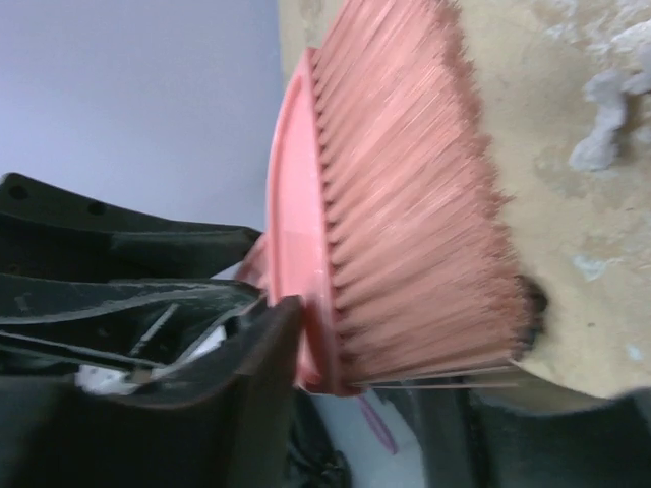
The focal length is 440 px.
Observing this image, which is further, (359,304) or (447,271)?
(359,304)

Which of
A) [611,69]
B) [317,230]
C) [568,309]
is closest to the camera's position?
[317,230]

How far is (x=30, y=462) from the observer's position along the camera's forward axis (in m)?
0.033

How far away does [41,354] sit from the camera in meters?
0.215

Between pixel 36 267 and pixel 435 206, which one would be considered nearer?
pixel 435 206

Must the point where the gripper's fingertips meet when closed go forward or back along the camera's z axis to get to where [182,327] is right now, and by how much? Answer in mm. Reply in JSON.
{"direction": "forward", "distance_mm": 74}

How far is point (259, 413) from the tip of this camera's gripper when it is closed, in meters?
0.064

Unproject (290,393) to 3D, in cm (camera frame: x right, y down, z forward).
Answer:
(-1.0, 4.2, 12.5)

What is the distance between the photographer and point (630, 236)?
19.7 centimetres

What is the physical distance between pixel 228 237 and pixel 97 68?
1.836 ft

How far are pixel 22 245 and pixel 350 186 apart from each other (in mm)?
174

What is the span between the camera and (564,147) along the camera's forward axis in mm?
223

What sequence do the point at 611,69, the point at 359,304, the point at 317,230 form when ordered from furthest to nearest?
the point at 611,69, the point at 317,230, the point at 359,304

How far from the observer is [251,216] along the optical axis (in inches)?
31.21

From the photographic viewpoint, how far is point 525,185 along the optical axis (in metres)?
0.253

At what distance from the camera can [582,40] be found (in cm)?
20.3

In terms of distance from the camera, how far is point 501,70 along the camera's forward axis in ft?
0.833

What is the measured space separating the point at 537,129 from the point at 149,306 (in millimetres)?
220

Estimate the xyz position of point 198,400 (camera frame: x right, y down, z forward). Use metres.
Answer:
(-0.018, 0.022, 0.063)

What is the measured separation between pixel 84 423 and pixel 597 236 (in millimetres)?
236

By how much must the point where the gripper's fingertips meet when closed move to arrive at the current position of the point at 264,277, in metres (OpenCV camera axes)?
(-0.033, -0.014, 0.040)

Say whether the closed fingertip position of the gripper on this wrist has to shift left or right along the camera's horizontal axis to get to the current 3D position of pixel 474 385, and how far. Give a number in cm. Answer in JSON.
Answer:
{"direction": "right", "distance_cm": 1.8}

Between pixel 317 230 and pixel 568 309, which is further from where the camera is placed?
pixel 568 309

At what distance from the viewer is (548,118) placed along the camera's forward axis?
0.229m

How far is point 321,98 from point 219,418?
10.9 cm

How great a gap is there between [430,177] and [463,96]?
17mm

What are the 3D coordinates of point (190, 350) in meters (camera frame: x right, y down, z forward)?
(-0.068, 0.054, 0.228)
